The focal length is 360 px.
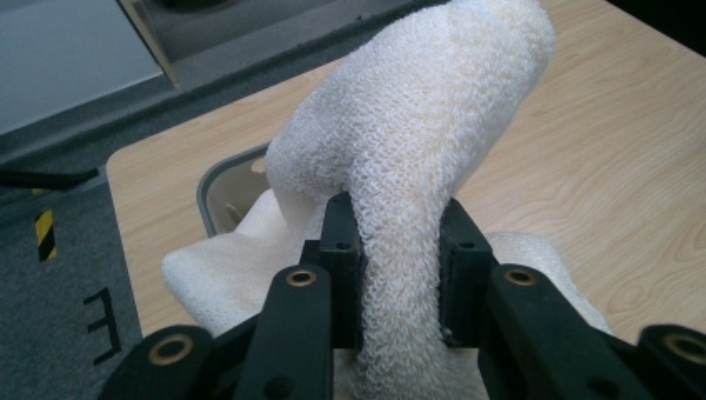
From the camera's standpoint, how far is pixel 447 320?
0.076 metres

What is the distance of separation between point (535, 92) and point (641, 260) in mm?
250

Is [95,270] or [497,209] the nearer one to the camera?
[497,209]

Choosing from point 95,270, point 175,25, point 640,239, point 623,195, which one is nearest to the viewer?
point 640,239

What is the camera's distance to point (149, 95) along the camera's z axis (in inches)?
54.52

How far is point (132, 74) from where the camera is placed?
1.335 meters

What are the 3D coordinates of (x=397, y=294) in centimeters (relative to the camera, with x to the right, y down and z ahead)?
(0.9, 2.0, 7.6)

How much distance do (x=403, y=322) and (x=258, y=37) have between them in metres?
1.701

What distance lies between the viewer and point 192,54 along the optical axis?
152.4 cm

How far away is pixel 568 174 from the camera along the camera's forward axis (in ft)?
1.396

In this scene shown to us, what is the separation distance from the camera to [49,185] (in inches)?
45.36

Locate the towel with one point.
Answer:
[403, 190]

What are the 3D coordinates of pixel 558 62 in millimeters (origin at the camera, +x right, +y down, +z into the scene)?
(298, -200, 522)

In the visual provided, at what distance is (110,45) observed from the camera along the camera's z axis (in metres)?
1.225

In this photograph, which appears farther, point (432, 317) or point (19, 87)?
point (19, 87)

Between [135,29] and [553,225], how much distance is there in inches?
54.97

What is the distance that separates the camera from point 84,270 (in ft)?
3.472
